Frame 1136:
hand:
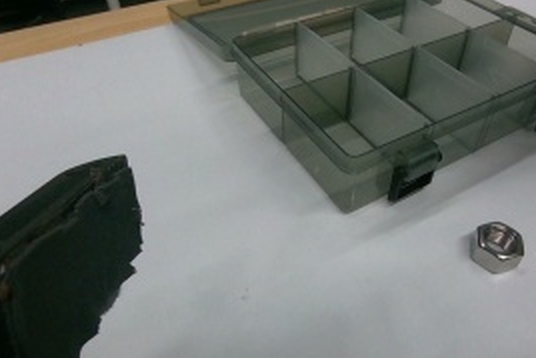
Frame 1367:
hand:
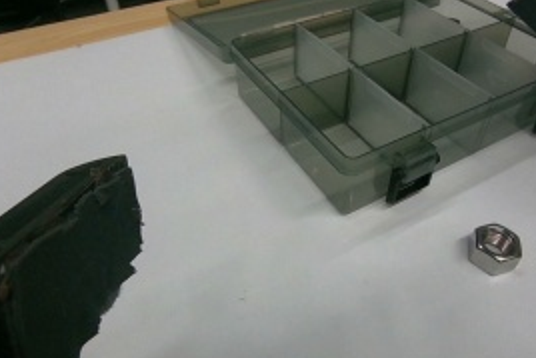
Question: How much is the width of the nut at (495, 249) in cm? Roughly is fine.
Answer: 2 cm

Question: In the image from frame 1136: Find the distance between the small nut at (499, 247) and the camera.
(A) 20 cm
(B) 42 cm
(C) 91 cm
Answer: (A)

